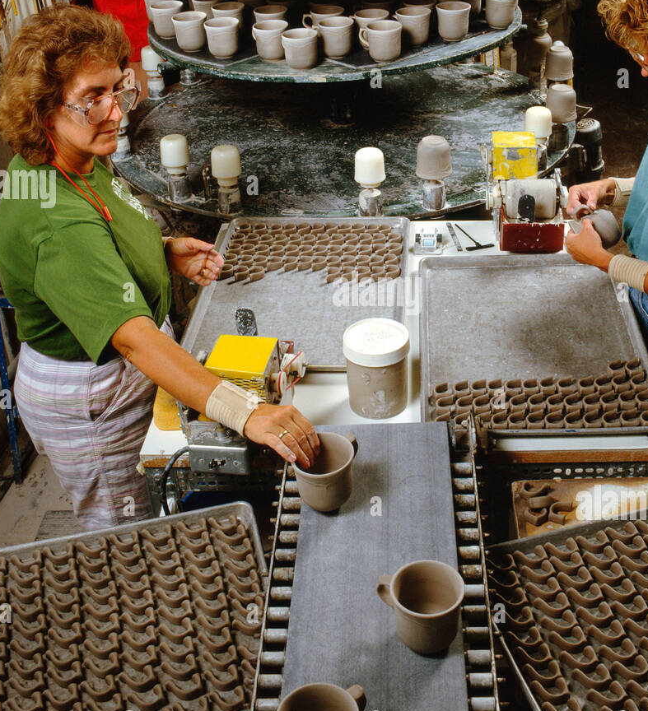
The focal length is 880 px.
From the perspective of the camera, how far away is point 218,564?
187 cm

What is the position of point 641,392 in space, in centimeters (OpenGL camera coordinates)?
(80, -9, -218)

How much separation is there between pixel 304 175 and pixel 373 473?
1.83 meters

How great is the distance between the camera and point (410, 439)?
190 cm

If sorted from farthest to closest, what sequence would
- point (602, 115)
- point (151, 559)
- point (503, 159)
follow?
point (602, 115) > point (503, 159) > point (151, 559)

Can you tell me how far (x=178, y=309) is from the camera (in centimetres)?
365

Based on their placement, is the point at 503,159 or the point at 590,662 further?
the point at 503,159

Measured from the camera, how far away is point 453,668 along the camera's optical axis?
142 centimetres

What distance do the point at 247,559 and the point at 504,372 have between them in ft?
2.83

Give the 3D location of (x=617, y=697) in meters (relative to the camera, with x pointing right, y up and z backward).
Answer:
(0.52, -0.60, -1.53)

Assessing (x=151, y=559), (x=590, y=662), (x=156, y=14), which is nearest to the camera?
(x=590, y=662)

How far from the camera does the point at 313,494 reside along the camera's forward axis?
1732 mm

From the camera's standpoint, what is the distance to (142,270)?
2.28 meters

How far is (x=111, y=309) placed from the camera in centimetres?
200

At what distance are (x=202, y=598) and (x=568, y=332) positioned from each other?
125cm

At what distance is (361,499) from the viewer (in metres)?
1.77

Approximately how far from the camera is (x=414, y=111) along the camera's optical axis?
3.82m

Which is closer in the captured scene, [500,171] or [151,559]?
[151,559]

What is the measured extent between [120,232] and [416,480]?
991 mm

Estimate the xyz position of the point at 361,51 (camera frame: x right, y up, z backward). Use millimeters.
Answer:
(145, 1159, -3315)

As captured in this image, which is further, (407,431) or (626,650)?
(407,431)

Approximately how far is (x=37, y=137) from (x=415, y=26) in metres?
1.68

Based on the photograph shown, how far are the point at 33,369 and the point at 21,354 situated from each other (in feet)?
0.38
